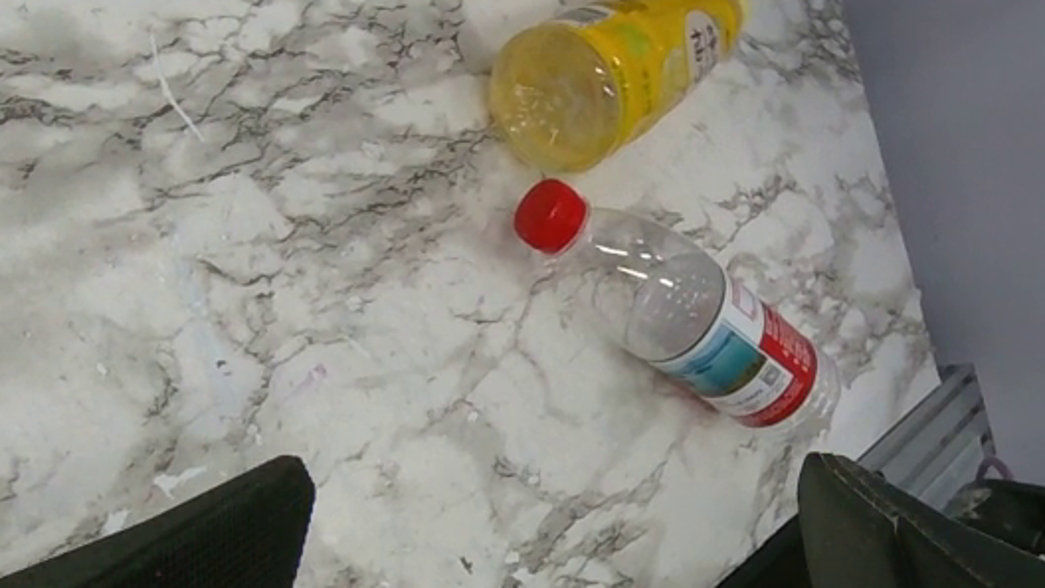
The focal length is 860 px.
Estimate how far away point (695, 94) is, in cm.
54.2
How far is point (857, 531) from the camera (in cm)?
12.0
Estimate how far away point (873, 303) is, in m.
0.68
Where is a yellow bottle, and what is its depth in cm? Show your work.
Position in the image: (594, 72)
Opposite edges: (582, 7), (655, 120)
Apparent size = sqrt((655 - 582)^2 + (120 - 7)^2) = 135 px
Real size: about 6.1 cm
Distance = focal length * real size / apparent size = 860 * 6.1 / 135 = 38.9 cm
